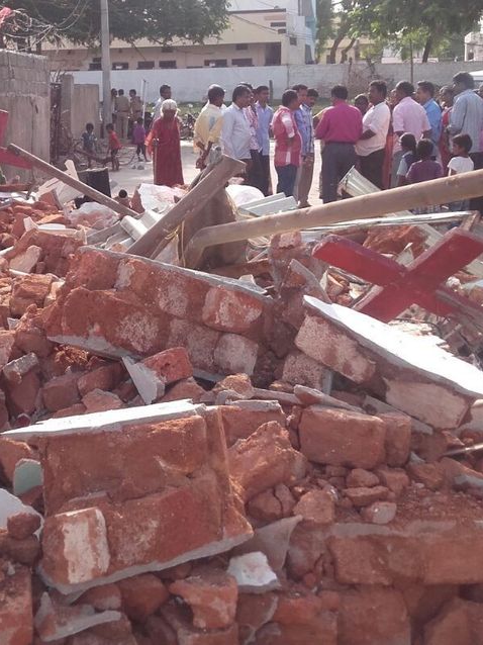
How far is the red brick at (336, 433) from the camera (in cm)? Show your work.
Endpoints: (297, 432), (385, 442)
True span ≈ 30.5 cm
Span in the image = √((385 − 297)² + (442 − 432)²) = 89 px
Focal length ≈ 860 px
Distance from the camera = focal length × true span / span in the image = 860 × 30.5 / 89 = 294.7 cm
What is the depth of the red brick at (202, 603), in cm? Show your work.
Endpoints: (169, 591), (238, 591)
True span ≈ 19.8 cm
Span in the image = 238 − 169 = 69 px
Distance from the camera = focal length × true span / span in the image = 860 × 19.8 / 69 = 246.8 cm
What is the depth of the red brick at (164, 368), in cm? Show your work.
Endpoints: (145, 367), (187, 351)
True span ≈ 17.8 cm
Span in the image = √((187 − 145)² + (367 − 351)²) = 45 px
Distance from the camera = focal length × true span / span in the image = 860 × 17.8 / 45 = 340.2 cm
